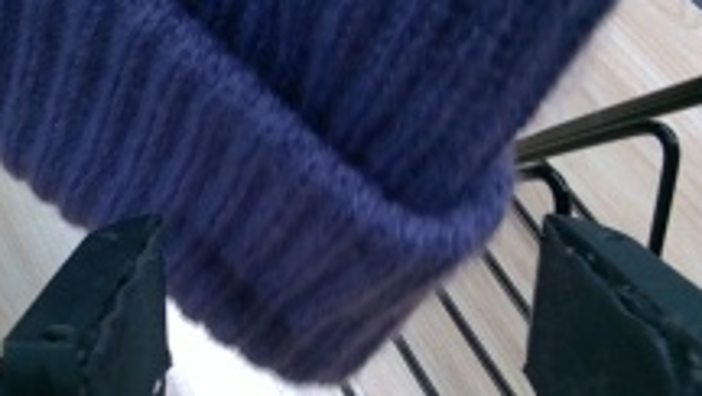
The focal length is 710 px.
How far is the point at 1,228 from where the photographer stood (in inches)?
12.04

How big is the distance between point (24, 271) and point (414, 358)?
174 millimetres

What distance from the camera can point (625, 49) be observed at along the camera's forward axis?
0.444 m

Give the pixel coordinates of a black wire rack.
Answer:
[660, 238]

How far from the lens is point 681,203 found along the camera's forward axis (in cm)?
38.4

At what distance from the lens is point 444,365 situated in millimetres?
309

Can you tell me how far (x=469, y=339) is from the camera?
315 mm

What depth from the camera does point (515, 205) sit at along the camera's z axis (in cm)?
36.4

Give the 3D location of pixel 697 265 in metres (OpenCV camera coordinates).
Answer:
(0.170, 0.033, 0.363)

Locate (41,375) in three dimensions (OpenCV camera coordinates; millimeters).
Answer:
(-29, 17, 64)

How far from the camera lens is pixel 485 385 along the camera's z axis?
307mm

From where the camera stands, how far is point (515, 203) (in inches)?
14.35
